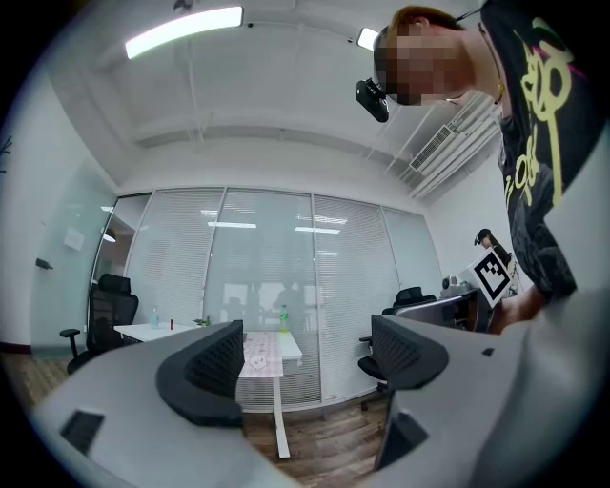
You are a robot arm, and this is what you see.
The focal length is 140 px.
Operator: Are the camera and the point at (434, 293) less than 10 ft apart?
Robot: Yes
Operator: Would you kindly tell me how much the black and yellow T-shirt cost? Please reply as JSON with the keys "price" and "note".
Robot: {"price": null, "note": "The price can't be determined from the photo."}
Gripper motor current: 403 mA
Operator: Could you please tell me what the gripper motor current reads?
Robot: The gripper motor current reads 403 mA.
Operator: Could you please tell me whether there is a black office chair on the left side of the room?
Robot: Yes, there is.
Operator: I'm trying to tell which is farther from the camera, the point at (246, 179) or the point at (221, 242).
Robot: point at (246, 179)
Operator: Distance between the table seen at (262, 347) and the point at (221, 242) please
Answer in feet. Leave out the unit.
Robot: 3.6
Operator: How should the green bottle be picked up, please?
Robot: Please grip it gently around the middle and keep it upright so that it doesn't tip or spill.
Operator: Depth of the point at (249, 218) minus depth of the table seen at (262, 347)? Answer in feet. Leave out the unit.
Robot: 2.6
